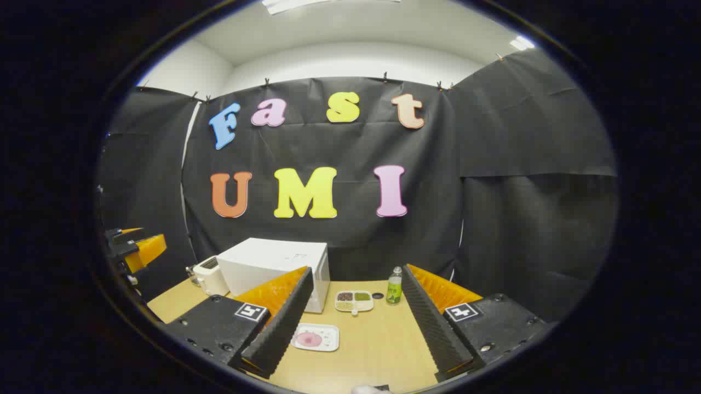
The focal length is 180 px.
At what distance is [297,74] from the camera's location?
2.673ft

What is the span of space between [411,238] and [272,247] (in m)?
0.695

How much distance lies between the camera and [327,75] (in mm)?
815

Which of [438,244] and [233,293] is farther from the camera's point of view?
[438,244]

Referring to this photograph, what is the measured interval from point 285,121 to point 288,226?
2.197ft

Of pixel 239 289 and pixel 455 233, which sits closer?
pixel 239 289

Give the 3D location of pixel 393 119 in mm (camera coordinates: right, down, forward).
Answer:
(217, -506, 836)

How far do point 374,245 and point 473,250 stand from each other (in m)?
0.549

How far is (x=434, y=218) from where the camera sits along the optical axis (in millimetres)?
863

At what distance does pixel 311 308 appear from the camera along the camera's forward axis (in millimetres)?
499

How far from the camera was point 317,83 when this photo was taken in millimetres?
818

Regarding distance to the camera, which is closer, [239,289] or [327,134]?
[239,289]

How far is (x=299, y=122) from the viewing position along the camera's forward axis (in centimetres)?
84.2

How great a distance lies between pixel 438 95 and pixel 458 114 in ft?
0.649

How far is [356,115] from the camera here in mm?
841

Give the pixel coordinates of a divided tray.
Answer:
(354,301)

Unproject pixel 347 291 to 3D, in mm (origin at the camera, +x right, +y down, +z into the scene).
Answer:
(-27, 452, 675)

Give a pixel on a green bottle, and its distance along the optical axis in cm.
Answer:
[394, 287], 55.5 cm

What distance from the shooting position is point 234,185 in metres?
0.778
